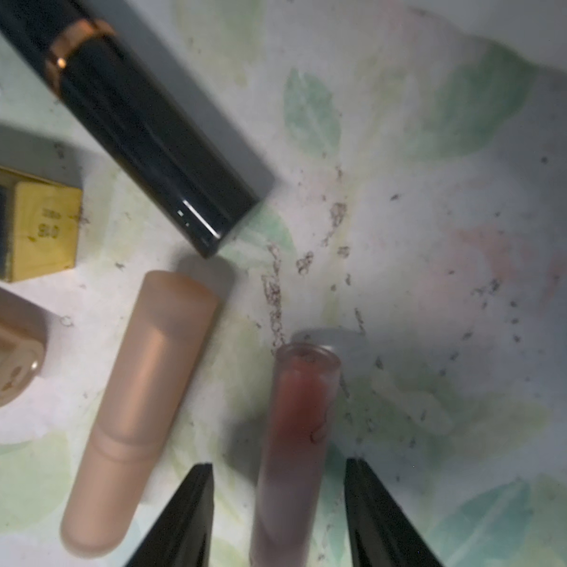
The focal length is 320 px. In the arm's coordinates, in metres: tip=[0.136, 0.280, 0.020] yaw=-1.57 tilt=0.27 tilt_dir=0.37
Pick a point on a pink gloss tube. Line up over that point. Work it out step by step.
Pink gloss tube: pixel (284, 536)
Spot straight below the gripper: (272, 474)
Error right in the picture ≈ 0.004 m
Error up in the picture ≈ -0.011 m
Picture right, in the arm's axes = (cos(yaw), sin(yaw)) = (cos(-1.57), sin(-1.57)) = (0.001, -1.000)
Picture up, in the arm's axes = (-sin(yaw), cos(yaw)) = (1.000, 0.001)
Move = error right × picture right + error up × picture up = 0.004 × (0.001, -1.000) + (-0.011) × (1.000, 0.001) = (-0.011, -0.004) m
Target = tip + move = (0.136, 0.280) + (-0.011, -0.004) = (0.125, 0.276) m
Distance to move = √((-0.011)² + (-0.004)²) = 0.012 m
Lined up before moving (within 0.02 m)? 0.012 < 0.02, so yes
